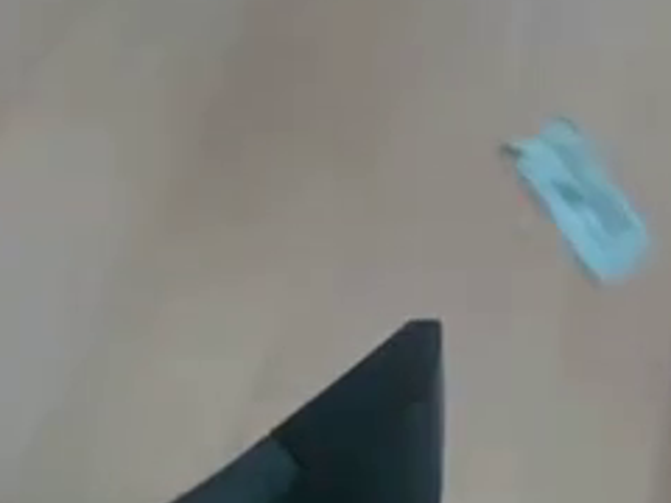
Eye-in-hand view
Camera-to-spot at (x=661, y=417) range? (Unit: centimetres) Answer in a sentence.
From where the picture was taken, the spot at (x=661, y=417) is about 31.4 centimeters away.
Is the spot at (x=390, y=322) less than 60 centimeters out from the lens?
yep
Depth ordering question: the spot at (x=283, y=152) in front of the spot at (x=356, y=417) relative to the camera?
nope
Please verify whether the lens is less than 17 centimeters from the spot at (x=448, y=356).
nope
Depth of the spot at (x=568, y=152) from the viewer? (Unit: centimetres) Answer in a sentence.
The depth at the spot at (x=568, y=152) is 33.9 centimeters.
